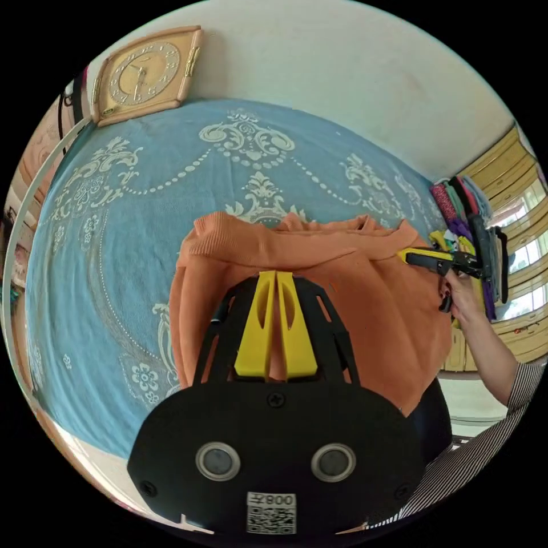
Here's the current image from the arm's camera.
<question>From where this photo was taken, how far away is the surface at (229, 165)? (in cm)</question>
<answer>approximately 28.9 cm</answer>
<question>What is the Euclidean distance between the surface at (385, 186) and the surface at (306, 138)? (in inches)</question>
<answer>approximately 14.3 in</answer>
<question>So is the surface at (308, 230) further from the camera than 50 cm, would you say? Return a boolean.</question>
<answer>false</answer>
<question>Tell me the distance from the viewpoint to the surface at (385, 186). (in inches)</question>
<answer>approximately 19.4 in</answer>
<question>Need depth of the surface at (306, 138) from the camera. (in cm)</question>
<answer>approximately 41.0 cm</answer>
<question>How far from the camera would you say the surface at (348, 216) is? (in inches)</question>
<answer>approximately 13.9 in</answer>
